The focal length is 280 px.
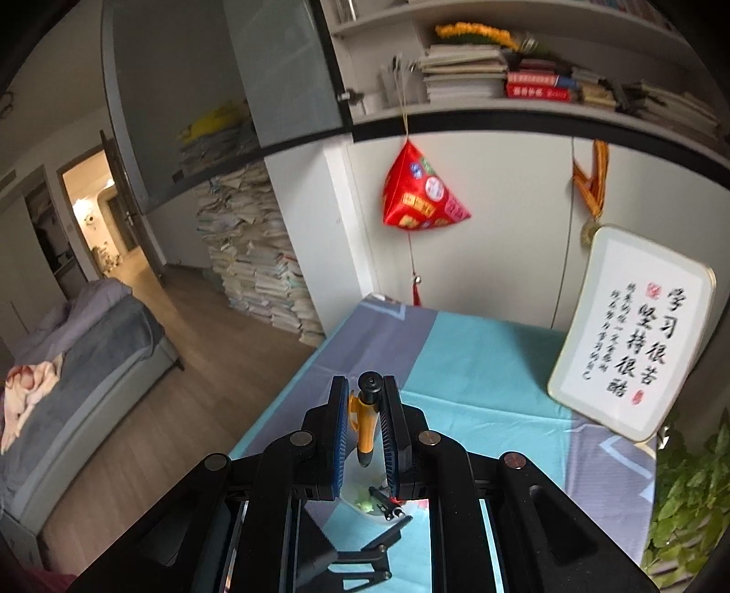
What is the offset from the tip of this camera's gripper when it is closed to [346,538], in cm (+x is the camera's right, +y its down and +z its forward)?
(-2.0, 21.7, 11.0)

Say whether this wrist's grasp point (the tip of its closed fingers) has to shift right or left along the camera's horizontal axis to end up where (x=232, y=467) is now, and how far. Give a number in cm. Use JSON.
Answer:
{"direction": "left", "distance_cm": 3.8}

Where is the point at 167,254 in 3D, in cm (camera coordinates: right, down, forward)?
(-249.6, -73.7, 290.3)

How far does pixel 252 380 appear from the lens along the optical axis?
3.910ft

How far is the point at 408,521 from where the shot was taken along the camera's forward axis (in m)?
0.211

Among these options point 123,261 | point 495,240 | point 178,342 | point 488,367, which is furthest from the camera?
point 123,261

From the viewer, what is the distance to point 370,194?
669mm

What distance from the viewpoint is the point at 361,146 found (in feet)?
1.944

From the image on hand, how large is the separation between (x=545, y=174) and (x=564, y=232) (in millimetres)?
131

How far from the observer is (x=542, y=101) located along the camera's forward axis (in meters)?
0.337

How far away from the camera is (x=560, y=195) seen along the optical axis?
0.421 m

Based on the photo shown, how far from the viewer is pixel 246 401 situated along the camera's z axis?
1096 millimetres

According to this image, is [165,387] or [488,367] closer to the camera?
[488,367]

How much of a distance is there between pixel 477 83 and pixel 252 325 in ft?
5.020

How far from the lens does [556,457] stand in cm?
24.9

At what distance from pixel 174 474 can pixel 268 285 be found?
97.9cm

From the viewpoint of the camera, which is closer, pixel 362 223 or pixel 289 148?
pixel 289 148

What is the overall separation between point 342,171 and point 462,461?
2.314ft

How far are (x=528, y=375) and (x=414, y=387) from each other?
0.174 meters

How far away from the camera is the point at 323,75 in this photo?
1.608 feet

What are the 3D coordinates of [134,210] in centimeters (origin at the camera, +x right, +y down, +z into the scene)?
(-262.7, -116.2, 227.8)

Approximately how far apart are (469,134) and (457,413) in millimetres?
509

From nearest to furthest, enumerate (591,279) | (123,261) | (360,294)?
(591,279) < (360,294) < (123,261)

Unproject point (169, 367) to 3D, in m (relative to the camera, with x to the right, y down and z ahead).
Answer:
(-1.154, 0.332, 1.363)

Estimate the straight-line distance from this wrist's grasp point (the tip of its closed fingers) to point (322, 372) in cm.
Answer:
33.9

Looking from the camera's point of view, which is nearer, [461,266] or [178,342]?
[461,266]

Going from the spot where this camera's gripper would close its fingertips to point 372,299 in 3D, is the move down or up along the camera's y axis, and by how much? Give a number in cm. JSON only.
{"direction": "up", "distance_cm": 6.2}
